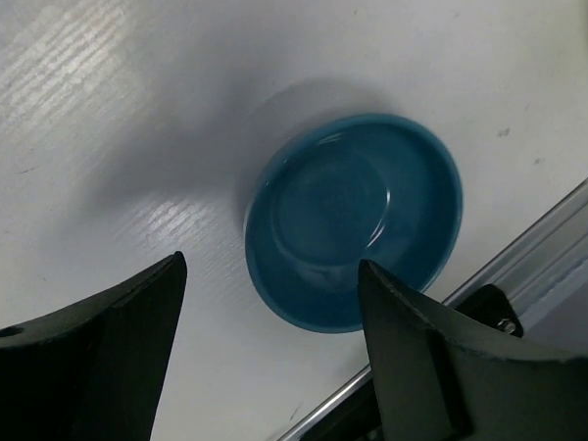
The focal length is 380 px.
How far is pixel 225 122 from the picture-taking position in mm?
191

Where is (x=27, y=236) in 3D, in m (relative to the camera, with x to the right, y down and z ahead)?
(-0.130, 0.008, 0.183)

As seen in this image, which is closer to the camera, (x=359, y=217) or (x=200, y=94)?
(x=200, y=94)

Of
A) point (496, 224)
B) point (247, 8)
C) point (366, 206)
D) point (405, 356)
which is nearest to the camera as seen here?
point (405, 356)

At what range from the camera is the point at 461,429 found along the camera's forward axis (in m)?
0.07

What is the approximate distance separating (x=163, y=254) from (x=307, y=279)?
8.2 centimetres

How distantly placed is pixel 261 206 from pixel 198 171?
0.124ft

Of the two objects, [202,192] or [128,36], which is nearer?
[128,36]

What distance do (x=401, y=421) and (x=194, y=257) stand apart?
0.485ft

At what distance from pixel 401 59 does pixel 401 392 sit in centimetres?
17.3

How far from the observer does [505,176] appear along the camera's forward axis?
260 millimetres

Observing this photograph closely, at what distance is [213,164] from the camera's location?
7.75 inches

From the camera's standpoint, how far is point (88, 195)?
0.604 ft

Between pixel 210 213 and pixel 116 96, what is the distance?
0.07 metres

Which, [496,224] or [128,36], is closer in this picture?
[128,36]

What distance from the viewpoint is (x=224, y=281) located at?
226 millimetres

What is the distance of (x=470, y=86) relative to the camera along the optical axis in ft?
0.74

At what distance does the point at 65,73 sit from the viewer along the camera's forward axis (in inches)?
6.38

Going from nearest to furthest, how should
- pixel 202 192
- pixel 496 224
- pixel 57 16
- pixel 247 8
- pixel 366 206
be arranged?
pixel 57 16
pixel 247 8
pixel 202 192
pixel 366 206
pixel 496 224

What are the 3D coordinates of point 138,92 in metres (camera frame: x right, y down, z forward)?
(-0.071, -0.059, 0.174)

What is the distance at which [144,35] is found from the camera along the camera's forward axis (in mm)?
166

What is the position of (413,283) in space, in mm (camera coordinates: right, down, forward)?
(67, 36, 218)

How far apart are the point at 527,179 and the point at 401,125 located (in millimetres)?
147
